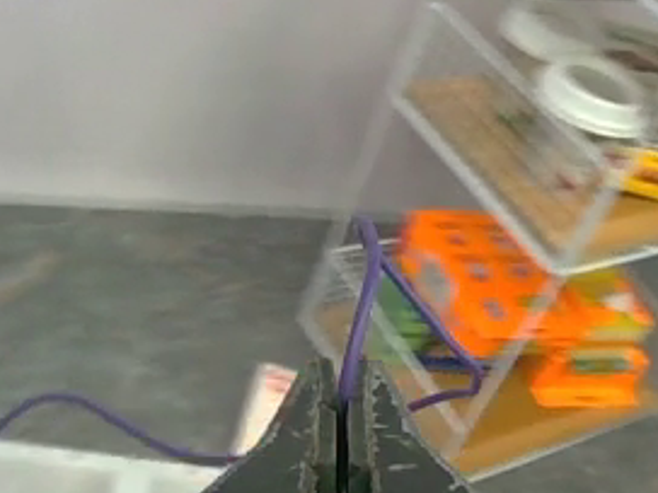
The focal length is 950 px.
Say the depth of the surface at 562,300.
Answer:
About 768 mm.
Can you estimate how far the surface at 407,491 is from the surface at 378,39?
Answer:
About 797 mm, straight-line.
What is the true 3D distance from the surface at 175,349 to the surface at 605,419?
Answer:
I'd say 388 mm.
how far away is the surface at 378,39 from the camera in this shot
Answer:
I'd say 859 mm.
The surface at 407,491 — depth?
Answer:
Close to 91 mm.
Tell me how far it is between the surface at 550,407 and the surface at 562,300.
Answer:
My estimate is 114 mm.
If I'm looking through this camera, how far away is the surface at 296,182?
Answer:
Looks like 940 mm.
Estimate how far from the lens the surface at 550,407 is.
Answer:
Its depth is about 827 mm.
